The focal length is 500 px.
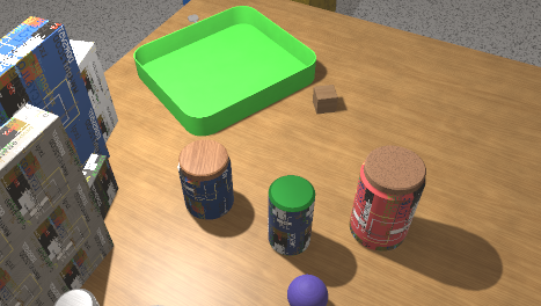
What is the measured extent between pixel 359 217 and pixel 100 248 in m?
0.396

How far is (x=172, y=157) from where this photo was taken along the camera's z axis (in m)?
0.912

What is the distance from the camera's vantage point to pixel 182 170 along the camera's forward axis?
0.747 m

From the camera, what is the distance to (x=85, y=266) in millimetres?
721

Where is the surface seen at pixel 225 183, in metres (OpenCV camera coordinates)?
(-0.072, 0.047, 0.767)

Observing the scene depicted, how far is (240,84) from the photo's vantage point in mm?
1049

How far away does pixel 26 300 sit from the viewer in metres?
0.620

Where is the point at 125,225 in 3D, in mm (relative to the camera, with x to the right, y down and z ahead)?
(-242, 120, 808)

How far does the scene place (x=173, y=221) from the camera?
81.4 centimetres

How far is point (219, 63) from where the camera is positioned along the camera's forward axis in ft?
3.603

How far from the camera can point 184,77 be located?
1066 mm

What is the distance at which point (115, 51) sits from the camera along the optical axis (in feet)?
7.609

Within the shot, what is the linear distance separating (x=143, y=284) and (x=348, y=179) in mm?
388

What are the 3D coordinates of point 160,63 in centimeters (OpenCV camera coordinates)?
(-24.8, -20.1, 110.0)
